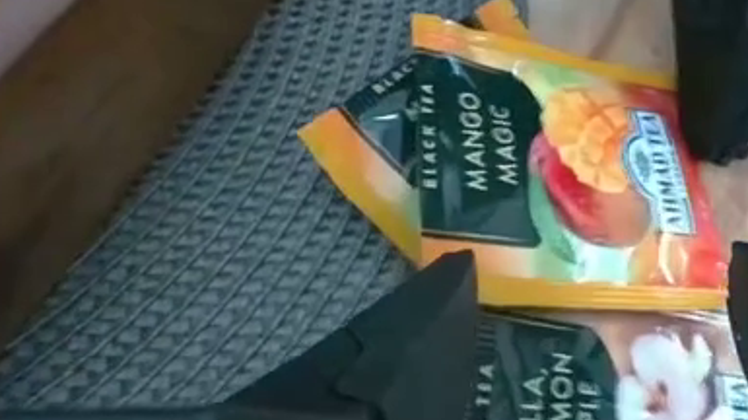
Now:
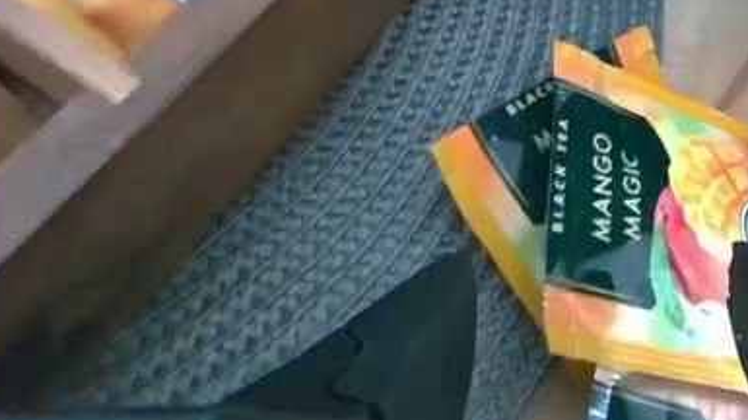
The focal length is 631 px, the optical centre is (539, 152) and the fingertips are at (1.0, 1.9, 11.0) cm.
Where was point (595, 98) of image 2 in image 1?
[458, 60]
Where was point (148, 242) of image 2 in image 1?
[15, 244]
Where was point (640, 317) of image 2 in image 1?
[524, 255]
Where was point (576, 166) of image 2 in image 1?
[444, 125]
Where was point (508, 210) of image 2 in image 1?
[383, 176]
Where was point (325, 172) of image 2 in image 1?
[204, 167]
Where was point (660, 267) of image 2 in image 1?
[540, 206]
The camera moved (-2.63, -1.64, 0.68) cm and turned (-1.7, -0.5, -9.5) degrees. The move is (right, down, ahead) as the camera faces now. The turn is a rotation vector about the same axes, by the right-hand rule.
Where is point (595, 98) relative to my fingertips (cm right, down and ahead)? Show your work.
Match in image 1: (458, 60)
Lens distortion: small
Corrected for the turn = (458, 60) rotated by (1.7, 0.5, 9.5) degrees = (481, 29)
Shift in x = 481 - 595 = -114 px
Pixels from centre = 481 - 539 = -58 px
Depth = (focal length · move right - pixels from centre · move ahead) / shift = (631 · (-2.63) - (-58) · 0.68) / (-114) = (-1659.53 - (-39.44)) / (-114) = -1620.09 / (-114) = 14.2 cm
Right of the camera = (x - centre x) · depth / focal length = (595 - 539) · 14.2 / 631 = 1.3 cm
Down from the camera = (y - centre y) · depth / focal length = (98 - 152) · 14.2 / 631 = -1.2 cm
Offset = (right, down, depth) - fingertips = (1.3, -1.2, 14.2) - (1.0, 1.9, 11.0) = (0.3, -3.1, 3.2) cm
Between the fingers? no
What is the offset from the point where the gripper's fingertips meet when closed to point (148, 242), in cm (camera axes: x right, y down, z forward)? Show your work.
Match in image 1: (15, 244)
Lens distortion: small
Corrected for the turn = (15, 244) rotated by (1.7, 0.5, 9.5) degrees = (19, 138)
Shift in x = 19 - 148 = -129 px
Pixels from centre = 19 - 539 = -520 px
Depth = (focal length · move right - pixels from centre · move ahead) / shift = (631 · (-2.63) - (-520) · 0.68) / (-129) = (-1659.53 - (-353.6)) / (-129) = -1305.93 / (-129) = 10.1 cm
Right of the camera = (x - centre x) · depth / focal length = (148 - 539) · 10.1 / 631 = -6.3 cm
Down from the camera = (y - centre y) · depth / focal length = (242 - 152) · 10.1 / 631 = 1.4 cm
Offset = (right, down, depth) - fingertips = (-6.3, 1.4, 10.1) - (1.0, 1.9, 11.0) = (-7.3, -0.5, -0.9) cm
Between the fingers? no
